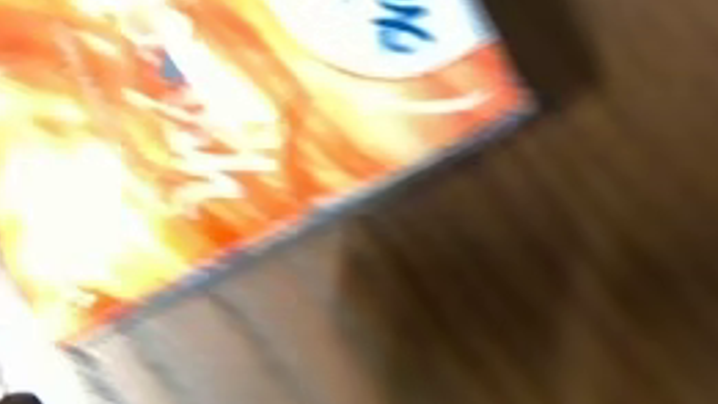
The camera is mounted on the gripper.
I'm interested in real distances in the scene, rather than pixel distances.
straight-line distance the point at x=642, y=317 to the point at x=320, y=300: 5.1 centimetres
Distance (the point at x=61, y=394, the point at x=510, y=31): 9.2 centimetres
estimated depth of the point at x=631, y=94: 13.9 centimetres
